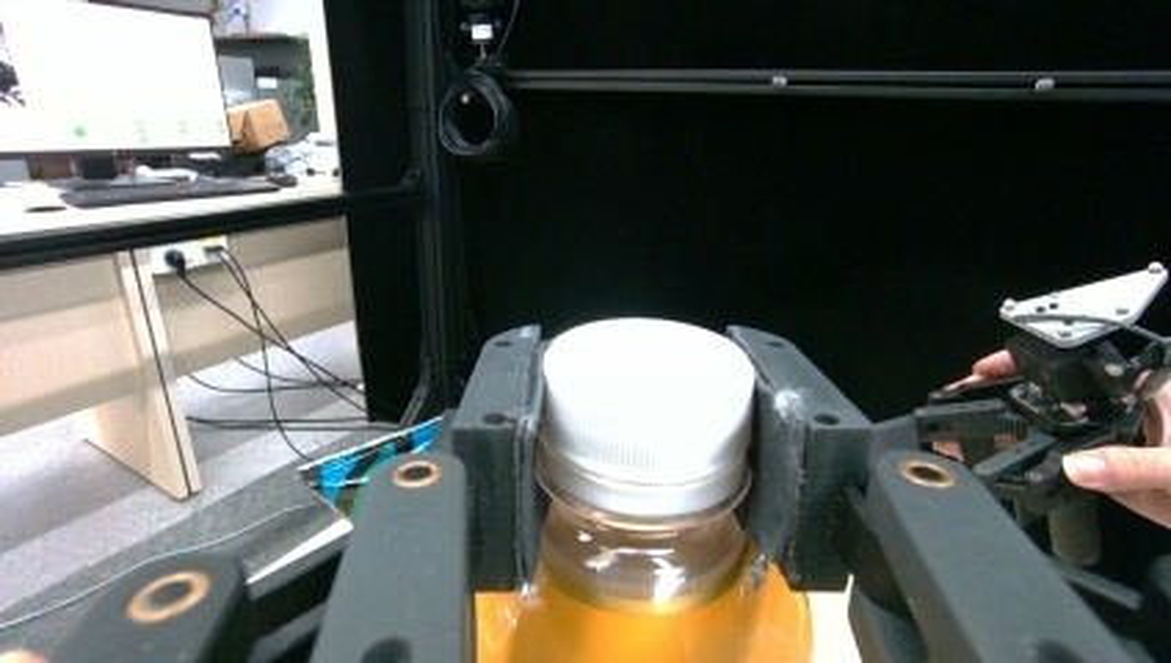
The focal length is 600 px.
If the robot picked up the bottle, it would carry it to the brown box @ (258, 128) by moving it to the left in the frame.
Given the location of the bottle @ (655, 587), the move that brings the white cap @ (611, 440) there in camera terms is 0.006 m to the right, 0.020 m down and 0.006 m forward.
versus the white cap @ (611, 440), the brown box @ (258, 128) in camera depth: farther
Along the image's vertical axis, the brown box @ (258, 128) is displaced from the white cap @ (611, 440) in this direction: up.
